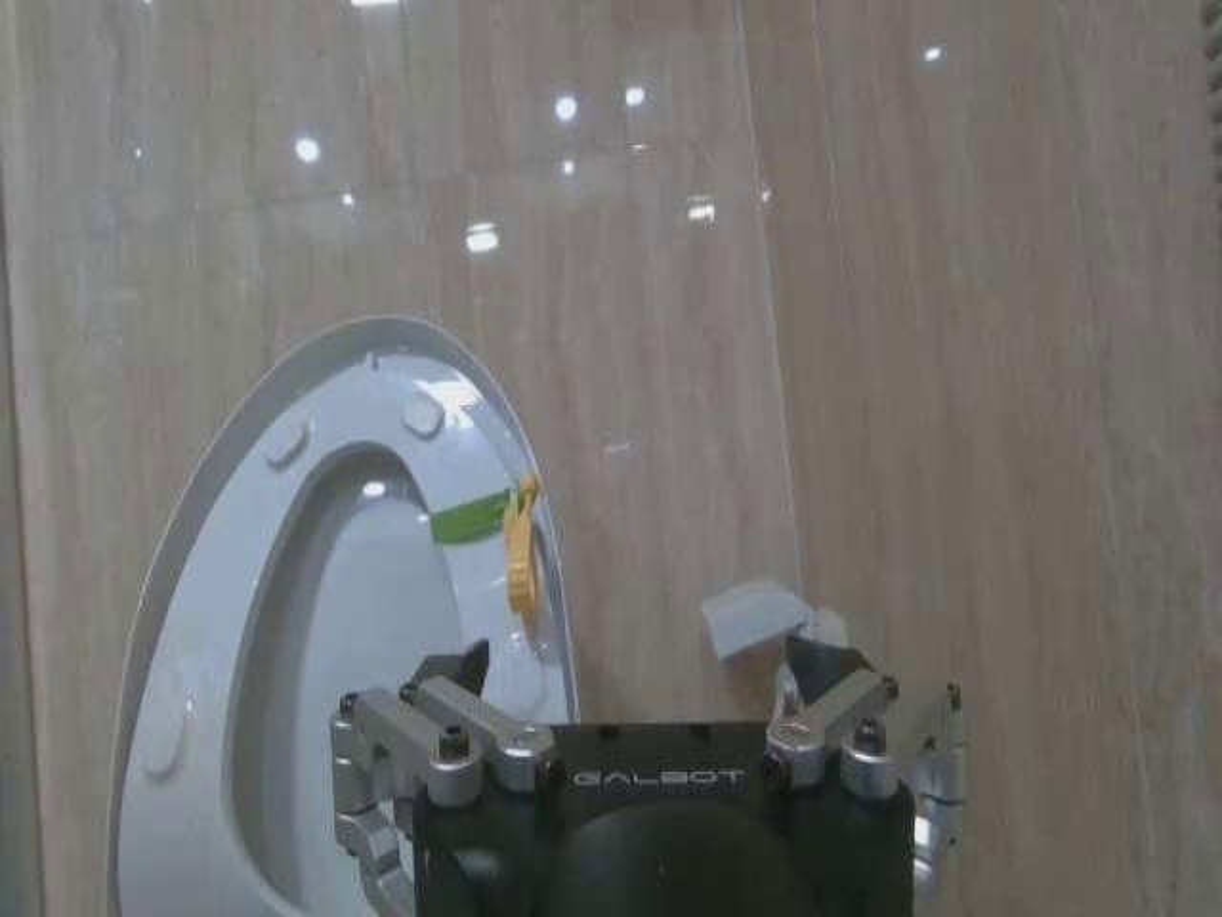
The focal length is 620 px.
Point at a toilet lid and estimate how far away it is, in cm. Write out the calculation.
Position in the image: (302, 583)
Edge pixels: (137, 618), (564, 613)
Size in pixels = √((564 - 137)² + (618 - 613)²) = 427 px
Real size ≈ 37.4 cm
Distance from the camera = focal length × real size / size in pixels = 620 × 37.4 / 427 = 54.3 cm
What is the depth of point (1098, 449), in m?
0.329
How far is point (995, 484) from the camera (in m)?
0.420
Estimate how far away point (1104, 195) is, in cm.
31.0
